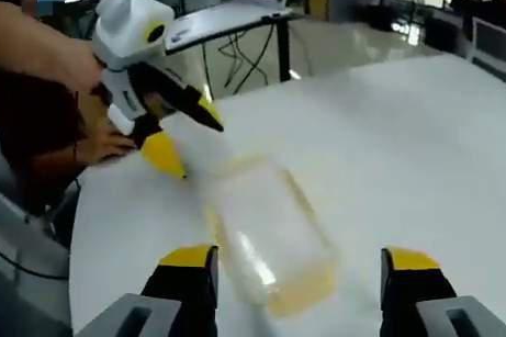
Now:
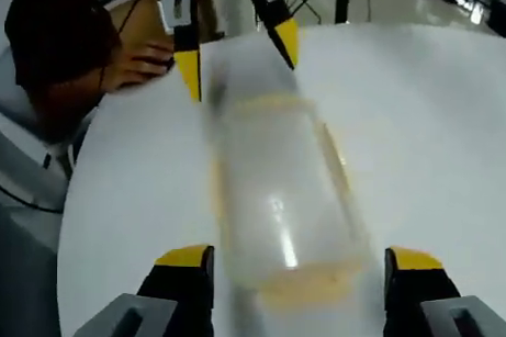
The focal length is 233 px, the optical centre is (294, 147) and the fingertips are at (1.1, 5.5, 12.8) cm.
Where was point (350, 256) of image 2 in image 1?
[327, 262]
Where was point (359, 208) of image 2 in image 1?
[323, 222]
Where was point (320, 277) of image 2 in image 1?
[308, 282]
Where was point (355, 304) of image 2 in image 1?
[343, 304]
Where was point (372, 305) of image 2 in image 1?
[359, 304]
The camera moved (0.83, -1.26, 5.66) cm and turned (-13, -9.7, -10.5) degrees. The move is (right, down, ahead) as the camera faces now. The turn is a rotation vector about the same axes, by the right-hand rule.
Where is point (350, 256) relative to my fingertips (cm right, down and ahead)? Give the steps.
Same point in image 1: (327, 262)
Lens distortion: large, but it has little effect on this depth
Without the rotation = (327, 262) rotated by (13, 9.7, 10.5) degrees = (348, 212)
Shift in y = 212 - 256 = -44 px
Pixels from centre = 212 - 147 = 65 px
Depth = (focal length * move down - pixels from centre * move ahead) / shift = (233 * (-1.26) - 65 * 5.66) / (-44) = (-293.58 - 367.9) / (-44) = -661.48 / (-44) = 15.0 cm
Right of the camera ≈ 4.0 cm
Down from the camera ≈ 7.8 cm
Offset = (right, down, depth) - fingertips = (4.0, 7.8, 15.0) - (1.1, 5.5, 12.8) = (2.9, 2.3, 2.2) cm
Would closing now pinch that exact spot? no
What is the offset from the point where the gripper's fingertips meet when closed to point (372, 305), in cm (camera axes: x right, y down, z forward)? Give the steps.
Same point in image 1: (359, 304)
Lens distortion: too large to triangulate
Estimated depth ≈ 13.3 cm
Right of the camera ≈ 5.6 cm
Down from the camera ≈ 11.5 cm
Offset = (right, down, depth) - fingertips = (5.6, 11.5, 13.3) - (1.1, 5.5, 12.8) = (4.5, 6.0, 0.5) cm
Would closing now pinch that exact spot? no
